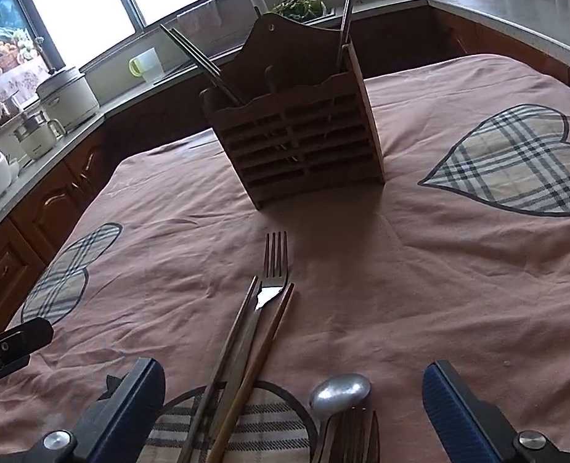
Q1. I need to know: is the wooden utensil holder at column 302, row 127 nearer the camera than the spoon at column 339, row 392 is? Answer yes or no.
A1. no

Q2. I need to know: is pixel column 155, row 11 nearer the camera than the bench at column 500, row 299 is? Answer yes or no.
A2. no

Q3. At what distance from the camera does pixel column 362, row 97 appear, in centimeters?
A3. 31.6 cm

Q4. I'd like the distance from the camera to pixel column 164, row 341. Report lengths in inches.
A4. 11.5 in

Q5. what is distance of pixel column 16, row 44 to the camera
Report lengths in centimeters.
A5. 173.6 cm

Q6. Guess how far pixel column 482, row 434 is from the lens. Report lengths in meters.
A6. 0.070 m

